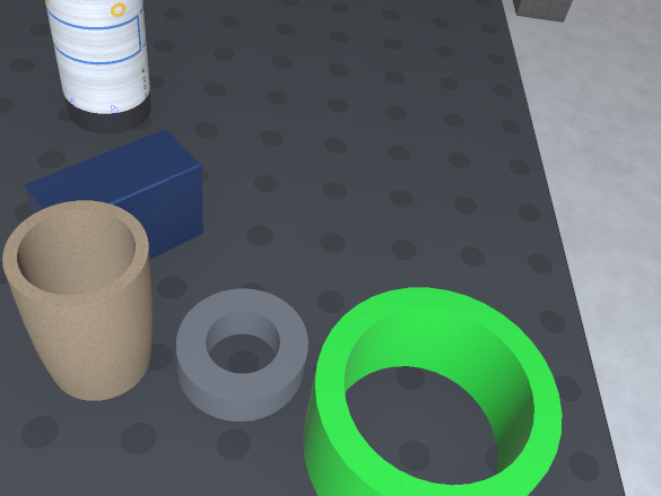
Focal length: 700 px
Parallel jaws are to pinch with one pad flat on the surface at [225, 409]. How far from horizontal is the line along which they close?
0 deg
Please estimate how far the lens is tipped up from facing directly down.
40 deg
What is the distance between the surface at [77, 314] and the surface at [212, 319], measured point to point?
76 mm
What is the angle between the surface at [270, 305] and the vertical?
90 deg
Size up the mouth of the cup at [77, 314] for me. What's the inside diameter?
40 mm
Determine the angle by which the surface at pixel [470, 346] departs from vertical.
0 deg
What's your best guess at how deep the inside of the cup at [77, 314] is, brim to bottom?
69 mm
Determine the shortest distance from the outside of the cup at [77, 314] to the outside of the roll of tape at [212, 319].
10 mm
